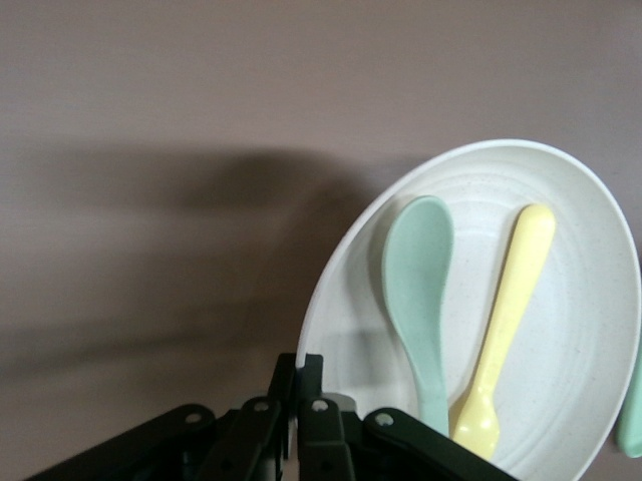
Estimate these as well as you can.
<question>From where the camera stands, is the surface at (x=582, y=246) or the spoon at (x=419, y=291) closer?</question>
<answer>the spoon at (x=419, y=291)</answer>
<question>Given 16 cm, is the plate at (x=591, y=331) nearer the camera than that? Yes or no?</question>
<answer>no</answer>
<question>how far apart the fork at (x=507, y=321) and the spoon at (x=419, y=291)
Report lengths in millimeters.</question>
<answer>approximately 61 mm</answer>
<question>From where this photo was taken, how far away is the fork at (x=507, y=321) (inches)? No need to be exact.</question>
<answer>approximately 8 in</answer>
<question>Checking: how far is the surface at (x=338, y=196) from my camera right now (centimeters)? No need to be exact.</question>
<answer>approximately 24 cm</answer>
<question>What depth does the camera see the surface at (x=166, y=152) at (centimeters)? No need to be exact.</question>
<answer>approximately 20 cm</answer>
